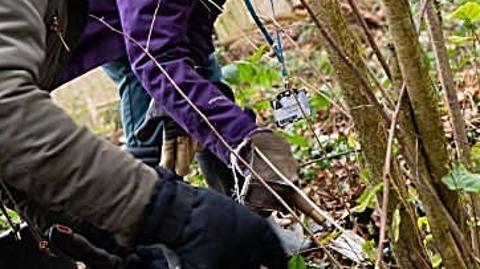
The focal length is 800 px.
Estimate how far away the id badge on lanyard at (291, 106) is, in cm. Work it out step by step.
Opposite edges: (273, 112), (309, 104)
Real size: about 10.3 cm
Apparent size = sqrt((309 - 273)^2 + (112 - 104)^2) = 37 px
Distance from the camera = focal length * real size / apparent size = 800 * 10.3 / 37 = 222.7 cm
